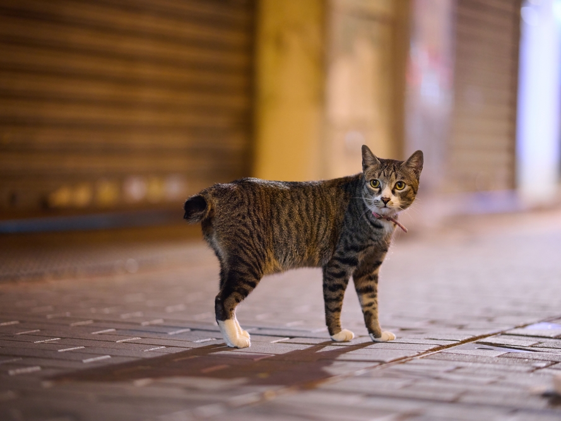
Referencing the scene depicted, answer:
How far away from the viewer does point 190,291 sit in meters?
6.34

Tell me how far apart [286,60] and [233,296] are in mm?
6756

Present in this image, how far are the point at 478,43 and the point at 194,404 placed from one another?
13.0 meters

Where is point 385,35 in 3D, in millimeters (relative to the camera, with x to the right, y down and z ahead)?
(1605, -2662, 11149)

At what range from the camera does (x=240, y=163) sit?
10.3 metres

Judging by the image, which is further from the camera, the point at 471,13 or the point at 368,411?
the point at 471,13

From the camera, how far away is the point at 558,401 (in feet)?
9.58

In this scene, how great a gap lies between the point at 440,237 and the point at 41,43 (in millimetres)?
6432

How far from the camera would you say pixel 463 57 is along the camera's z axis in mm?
14021

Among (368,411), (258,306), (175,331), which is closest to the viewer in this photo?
(368,411)

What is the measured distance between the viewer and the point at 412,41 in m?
11.2

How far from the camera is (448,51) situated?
11942 millimetres

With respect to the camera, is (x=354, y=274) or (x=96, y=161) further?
(x=96, y=161)

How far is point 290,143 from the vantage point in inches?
406

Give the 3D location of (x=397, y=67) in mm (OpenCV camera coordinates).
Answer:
(1799, -2185, 11217)

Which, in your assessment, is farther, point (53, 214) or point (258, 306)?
point (53, 214)

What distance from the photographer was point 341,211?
4.36m

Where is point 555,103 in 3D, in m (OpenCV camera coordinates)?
(6.74, -2.63, 17.89)

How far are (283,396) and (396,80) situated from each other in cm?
889

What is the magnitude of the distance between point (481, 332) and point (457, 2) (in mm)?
10635

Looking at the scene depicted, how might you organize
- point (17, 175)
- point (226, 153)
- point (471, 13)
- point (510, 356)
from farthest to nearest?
point (471, 13) → point (226, 153) → point (17, 175) → point (510, 356)

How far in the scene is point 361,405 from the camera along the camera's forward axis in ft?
9.35

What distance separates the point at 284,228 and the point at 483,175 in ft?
37.3
